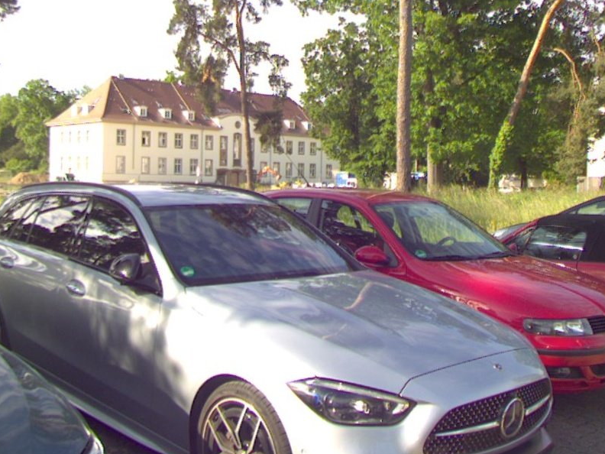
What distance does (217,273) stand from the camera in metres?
4.06

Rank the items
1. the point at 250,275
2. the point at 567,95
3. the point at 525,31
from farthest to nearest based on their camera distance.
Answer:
the point at 525,31 > the point at 567,95 > the point at 250,275

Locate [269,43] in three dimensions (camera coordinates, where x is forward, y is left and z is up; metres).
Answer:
(58.74, 2.63, 13.83)

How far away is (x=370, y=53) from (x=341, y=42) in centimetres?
420

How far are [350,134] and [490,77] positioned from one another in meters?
30.5

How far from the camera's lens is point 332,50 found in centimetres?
7644

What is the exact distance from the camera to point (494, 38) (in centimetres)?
5382

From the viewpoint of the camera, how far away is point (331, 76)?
7394cm

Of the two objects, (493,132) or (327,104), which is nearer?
(493,132)

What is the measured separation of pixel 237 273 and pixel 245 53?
57172 millimetres

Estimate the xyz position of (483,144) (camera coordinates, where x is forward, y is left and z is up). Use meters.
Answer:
(53.77, -12.57, 5.55)

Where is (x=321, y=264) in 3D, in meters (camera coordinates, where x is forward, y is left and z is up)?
(4.63, -0.11, -0.22)

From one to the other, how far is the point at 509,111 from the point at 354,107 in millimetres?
34253

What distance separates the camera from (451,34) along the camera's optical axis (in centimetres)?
4450

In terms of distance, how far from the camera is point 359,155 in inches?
3036

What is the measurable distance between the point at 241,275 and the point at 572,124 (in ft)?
151

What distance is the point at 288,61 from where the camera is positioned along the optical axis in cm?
5859

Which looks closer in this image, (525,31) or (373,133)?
(525,31)

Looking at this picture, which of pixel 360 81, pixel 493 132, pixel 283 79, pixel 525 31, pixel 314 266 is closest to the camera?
pixel 314 266

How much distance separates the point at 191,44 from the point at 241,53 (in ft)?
13.2

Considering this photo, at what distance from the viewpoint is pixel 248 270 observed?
13.7 feet

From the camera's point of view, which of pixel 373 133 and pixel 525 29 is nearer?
pixel 525 29

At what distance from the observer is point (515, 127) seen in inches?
1847
